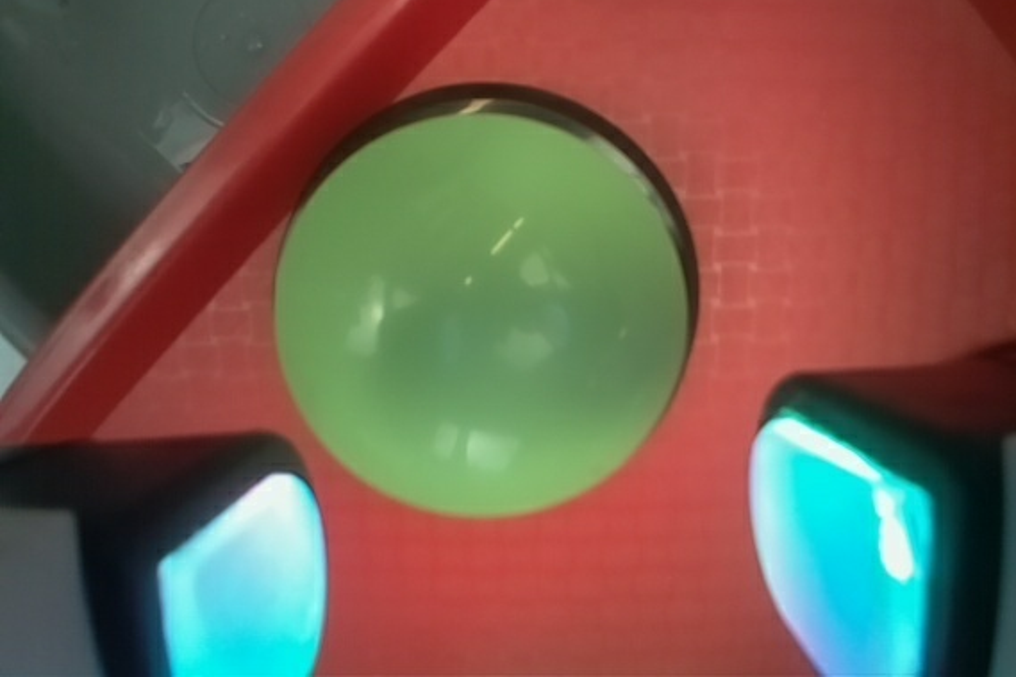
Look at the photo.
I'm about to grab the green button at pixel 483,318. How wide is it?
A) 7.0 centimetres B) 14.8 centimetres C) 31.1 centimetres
A)

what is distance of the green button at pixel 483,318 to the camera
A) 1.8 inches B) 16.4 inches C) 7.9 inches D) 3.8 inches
D)

